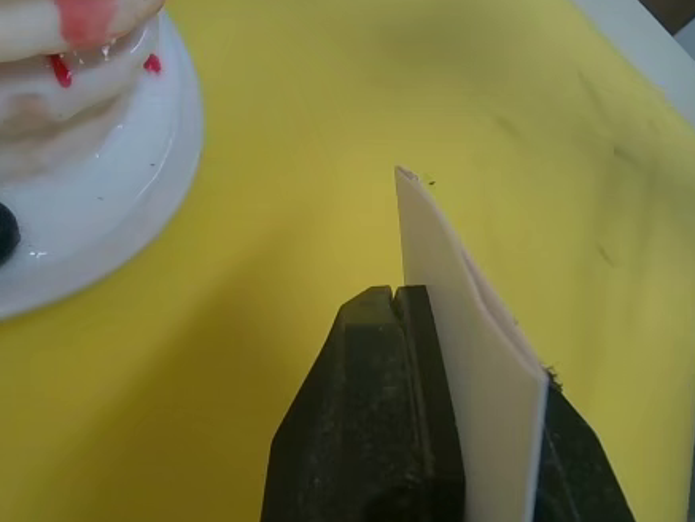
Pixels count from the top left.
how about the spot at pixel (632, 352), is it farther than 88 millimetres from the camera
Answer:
Yes
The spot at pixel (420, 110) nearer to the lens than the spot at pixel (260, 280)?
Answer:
No
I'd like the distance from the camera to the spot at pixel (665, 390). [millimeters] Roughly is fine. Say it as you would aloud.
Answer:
Two hundred twelve millimetres
